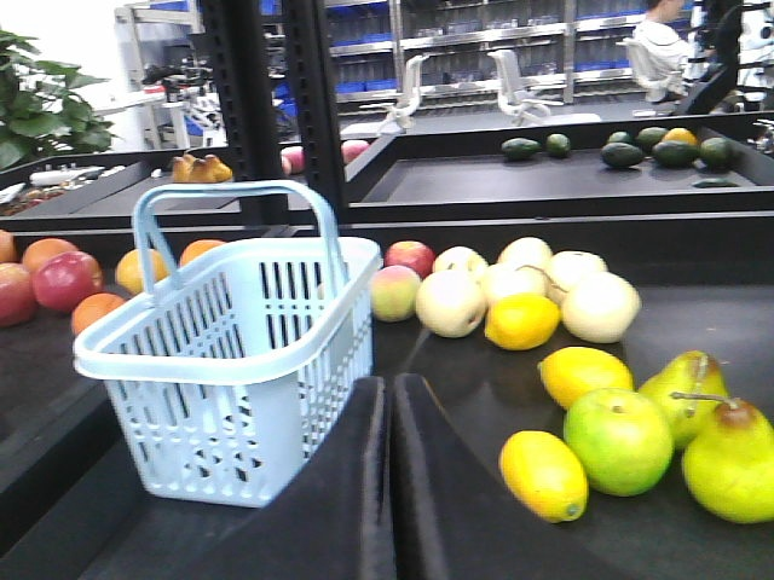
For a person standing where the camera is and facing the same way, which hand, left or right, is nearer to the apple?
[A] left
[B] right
B
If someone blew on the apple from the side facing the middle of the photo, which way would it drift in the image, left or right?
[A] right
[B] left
A
